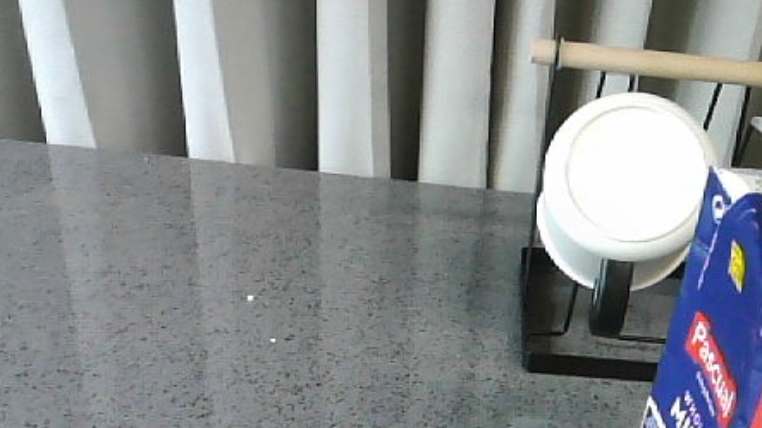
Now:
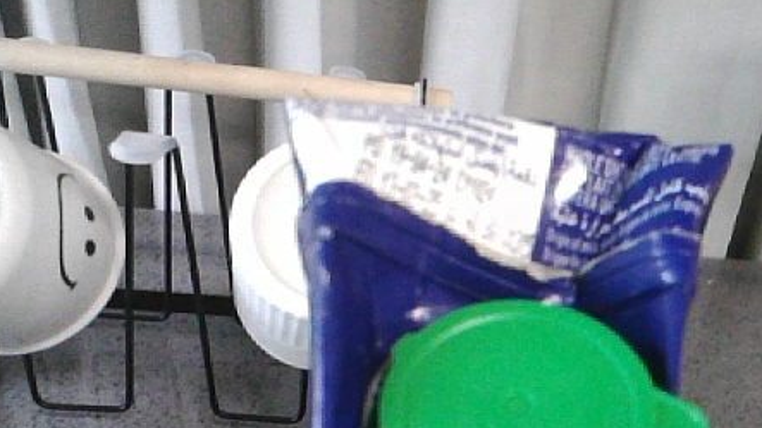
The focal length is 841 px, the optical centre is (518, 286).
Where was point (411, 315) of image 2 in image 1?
moved
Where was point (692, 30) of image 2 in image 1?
out of view
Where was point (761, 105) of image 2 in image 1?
out of view
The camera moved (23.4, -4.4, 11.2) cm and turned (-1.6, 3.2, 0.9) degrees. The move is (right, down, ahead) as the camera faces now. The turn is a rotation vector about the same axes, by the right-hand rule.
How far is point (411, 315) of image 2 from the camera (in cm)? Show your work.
Same point in image 1: it moved, so can't triangulate
Depth by eye ≈ 9.2 cm
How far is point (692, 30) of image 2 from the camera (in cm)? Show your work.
Same point in image 1: out of view, so can't triangulate
Depth by eye ≈ 55.2 cm
